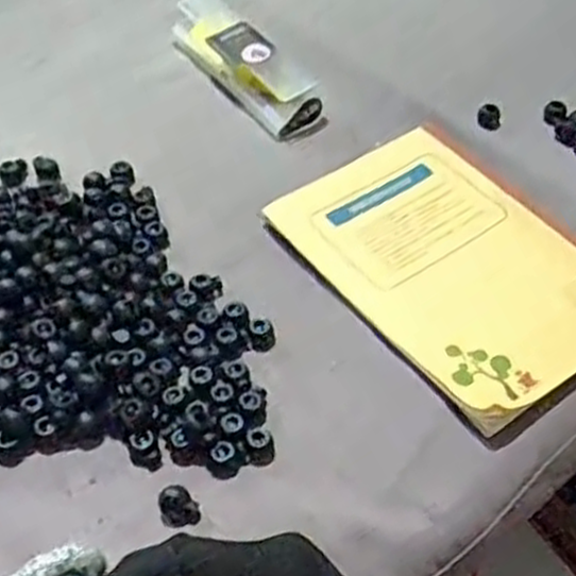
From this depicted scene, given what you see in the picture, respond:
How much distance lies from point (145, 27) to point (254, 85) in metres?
0.142

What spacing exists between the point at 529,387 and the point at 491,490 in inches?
2.34

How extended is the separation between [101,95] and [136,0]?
0.118 meters

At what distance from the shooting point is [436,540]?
0.413 m

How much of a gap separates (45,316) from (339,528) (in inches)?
7.94

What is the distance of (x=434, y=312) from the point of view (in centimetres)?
49.9

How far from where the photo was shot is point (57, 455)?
44.1 centimetres

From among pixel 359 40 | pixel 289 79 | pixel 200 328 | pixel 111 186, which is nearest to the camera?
pixel 200 328

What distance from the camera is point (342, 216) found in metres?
0.544

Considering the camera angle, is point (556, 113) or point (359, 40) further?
point (359, 40)

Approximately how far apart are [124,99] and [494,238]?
1.016 ft

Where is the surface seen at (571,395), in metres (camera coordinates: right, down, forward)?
(0.155, 0.059, 0.459)

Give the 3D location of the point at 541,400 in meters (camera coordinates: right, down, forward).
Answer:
(0.136, 0.060, 0.450)

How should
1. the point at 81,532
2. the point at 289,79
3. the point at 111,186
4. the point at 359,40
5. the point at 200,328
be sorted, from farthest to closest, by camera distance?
the point at 359,40 → the point at 289,79 → the point at 111,186 → the point at 200,328 → the point at 81,532

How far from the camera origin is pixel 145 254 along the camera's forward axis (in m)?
0.529

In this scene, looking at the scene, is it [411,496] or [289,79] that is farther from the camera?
[289,79]

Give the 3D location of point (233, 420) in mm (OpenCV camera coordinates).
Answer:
(-29, 69, 446)

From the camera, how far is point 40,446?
0.442 meters

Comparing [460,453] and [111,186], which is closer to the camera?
[460,453]

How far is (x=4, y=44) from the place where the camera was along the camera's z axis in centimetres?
70.5

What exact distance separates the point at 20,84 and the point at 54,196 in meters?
0.170

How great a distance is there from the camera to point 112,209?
55.8 centimetres

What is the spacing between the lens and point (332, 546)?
410 mm
